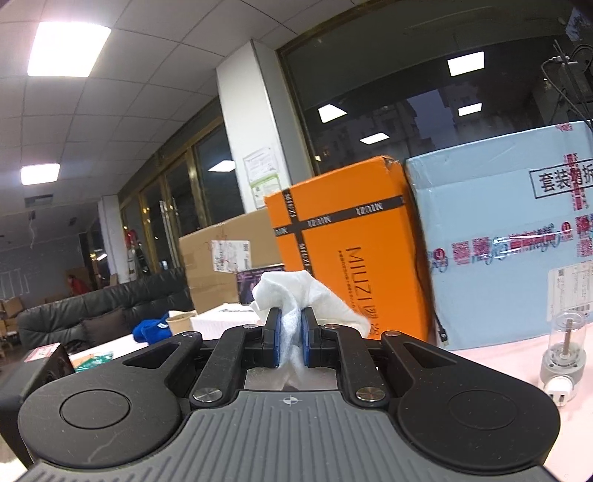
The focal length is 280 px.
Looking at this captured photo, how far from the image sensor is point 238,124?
6.840 ft

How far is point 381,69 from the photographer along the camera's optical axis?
1.90 m

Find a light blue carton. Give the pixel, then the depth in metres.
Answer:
[500,252], 0.280 metres

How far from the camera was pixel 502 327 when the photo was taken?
0.938ft

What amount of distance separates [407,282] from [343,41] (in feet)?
8.14

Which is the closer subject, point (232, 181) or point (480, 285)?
point (480, 285)

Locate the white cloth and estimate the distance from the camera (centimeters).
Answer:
(297,289), 13.0 centimeters

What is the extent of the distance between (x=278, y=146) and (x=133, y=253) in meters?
3.01

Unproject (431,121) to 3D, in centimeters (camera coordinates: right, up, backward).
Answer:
(121.2, 108.6, -198.2)

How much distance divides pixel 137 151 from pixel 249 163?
7.319ft

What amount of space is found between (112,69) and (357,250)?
95.19 inches

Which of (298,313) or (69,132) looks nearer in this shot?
(298,313)

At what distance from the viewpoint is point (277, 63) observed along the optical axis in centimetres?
207.9

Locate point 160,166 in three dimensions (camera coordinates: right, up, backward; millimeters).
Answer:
(-1842, 1163, -3527)

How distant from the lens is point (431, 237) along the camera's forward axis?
1.080 feet

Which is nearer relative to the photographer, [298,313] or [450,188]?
[298,313]

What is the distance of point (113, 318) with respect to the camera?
172.4cm

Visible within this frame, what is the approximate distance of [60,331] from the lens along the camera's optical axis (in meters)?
1.41

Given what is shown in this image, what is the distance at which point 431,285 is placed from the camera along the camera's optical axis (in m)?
0.34
